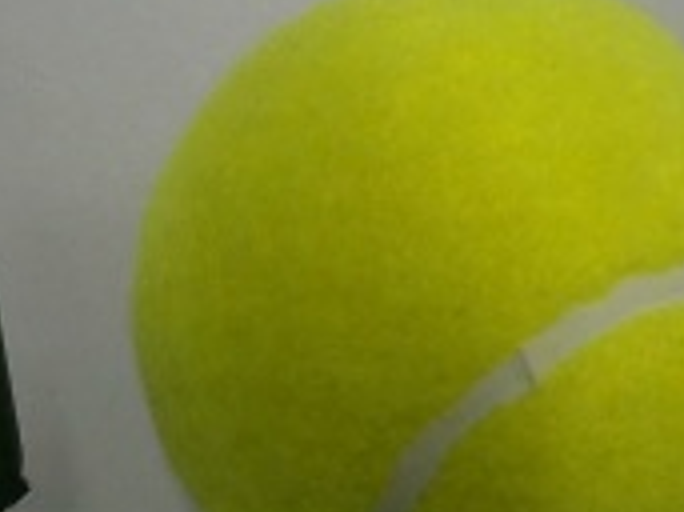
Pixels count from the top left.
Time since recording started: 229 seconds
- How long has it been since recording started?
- 229 seconds
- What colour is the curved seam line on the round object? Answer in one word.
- White
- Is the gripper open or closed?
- It can't be told for sure, as only a small dark piece shows at the left edge.
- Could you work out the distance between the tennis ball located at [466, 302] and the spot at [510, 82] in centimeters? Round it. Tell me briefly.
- Best guess: 2 centimetres.
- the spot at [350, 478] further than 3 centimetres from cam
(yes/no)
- yes
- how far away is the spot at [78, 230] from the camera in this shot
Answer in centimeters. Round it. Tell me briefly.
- 13 centimetres or so.
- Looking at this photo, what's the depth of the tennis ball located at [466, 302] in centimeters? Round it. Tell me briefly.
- Roughly 6 centimetres.
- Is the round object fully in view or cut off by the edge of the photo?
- It is cut off by the edge of the photo.
